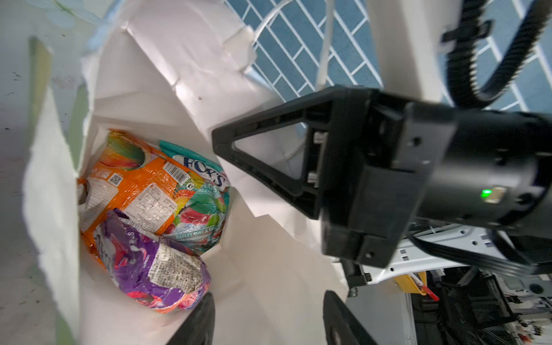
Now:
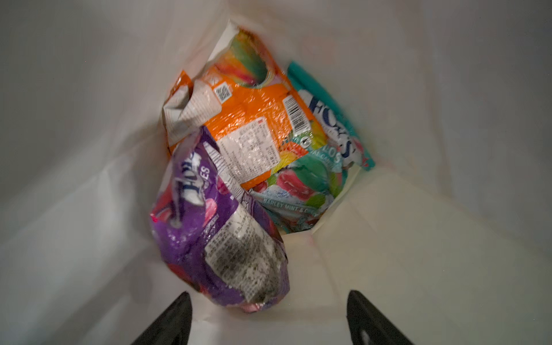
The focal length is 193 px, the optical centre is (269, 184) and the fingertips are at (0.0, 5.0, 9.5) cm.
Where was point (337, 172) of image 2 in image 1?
[218, 197]
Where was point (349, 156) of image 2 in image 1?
[222, 184]
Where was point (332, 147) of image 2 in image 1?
[209, 183]
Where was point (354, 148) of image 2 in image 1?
[223, 178]
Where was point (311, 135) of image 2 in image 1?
[192, 180]
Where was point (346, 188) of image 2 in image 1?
[230, 204]
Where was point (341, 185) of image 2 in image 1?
[226, 203]
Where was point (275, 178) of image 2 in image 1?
[179, 218]
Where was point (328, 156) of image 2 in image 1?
[209, 189]
